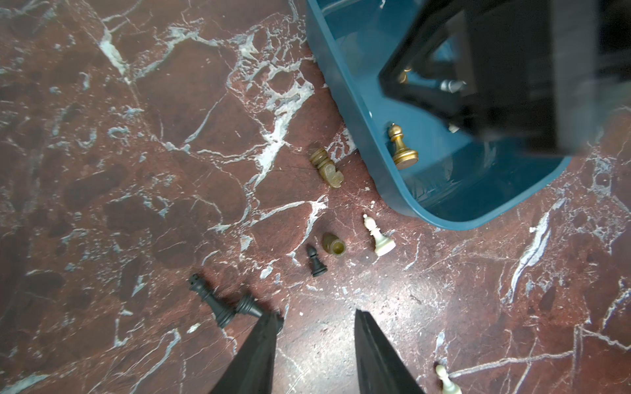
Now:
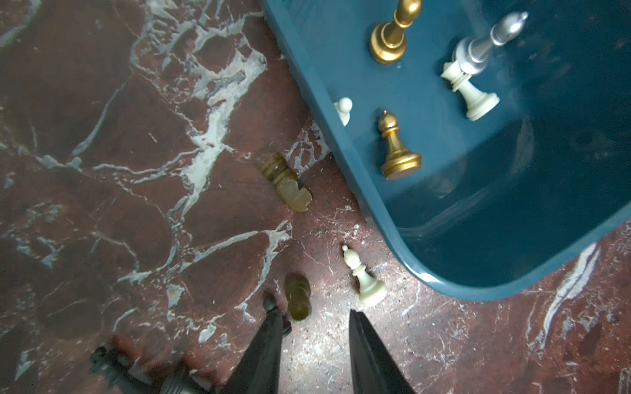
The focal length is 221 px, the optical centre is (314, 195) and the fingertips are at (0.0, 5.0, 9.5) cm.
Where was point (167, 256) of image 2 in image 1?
[242, 215]
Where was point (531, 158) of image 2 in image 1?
[494, 158]
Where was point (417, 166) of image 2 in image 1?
[415, 159]
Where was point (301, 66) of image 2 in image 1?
[341, 88]
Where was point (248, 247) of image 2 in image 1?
[298, 212]
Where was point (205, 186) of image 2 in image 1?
[270, 168]
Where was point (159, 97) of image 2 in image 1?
[243, 108]
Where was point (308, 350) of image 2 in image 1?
[337, 290]
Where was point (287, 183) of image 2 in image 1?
[328, 167]
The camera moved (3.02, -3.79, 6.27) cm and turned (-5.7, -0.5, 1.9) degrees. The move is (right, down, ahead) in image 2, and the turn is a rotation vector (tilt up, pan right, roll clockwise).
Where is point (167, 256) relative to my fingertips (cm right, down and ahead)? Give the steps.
Same point in image 1: (242, 215)
Lens distortion: small
Corrected for the turn = (242, 215) rotated by (5.7, 0.5, -1.9) degrees = (245, 195)
Parallax in x = 245 - 167 = 78 px
Pixels from centre = 245 - 314 = -69 px
Depth = (focal length × move right - pixels from centre × move ahead) / parallax = (221 × 3.02 - (-69) × 6.27) / 78 = (667.42 - (-432.63)) / 78 = 1100.05 / 78 = 14.1 cm
Right of the camera ≈ -9.4 cm
Down from the camera ≈ 3.7 cm
Offset = (right, down, depth) - fingertips = (-9.4, 3.7, 14.1) - (0.0, 5.0, 9.5) = (-9.4, -1.3, 4.6) cm
If I closed now, would that point be between the fingertips? no
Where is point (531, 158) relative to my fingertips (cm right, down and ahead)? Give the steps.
Same point in image 1: (494, 158)
Lens distortion: small
Corrected for the turn = (494, 158) rotated by (5.7, 0.5, -1.9) degrees = (500, 128)
Parallax in x = 500 - 531 = -31 px
Pixels from centre = 500 - 314 = 186 px
Depth = (focal length × move right - pixels from centre × move ahead) / parallax = (221 × 3.02 - 186 × 6.27) / (-31) = (667.42 - 1166.22) / (-31) = -498.8 / (-31) = 16.1 cm
Right of the camera = (x - centre x) × depth / focal length = (531 - 314) × 16.1 / 221 = 15.8 cm
Down from the camera = (y - centre y) × depth / focal length = (158 - 195) × 16.1 / 221 = -2.7 cm
Offset = (right, down, depth) - fingertips = (15.8, -2.7, 16.1) - (0.0, 5.0, 9.5) = (15.8, -7.7, 6.6) cm
If I closed now, would that point be between the fingertips? no
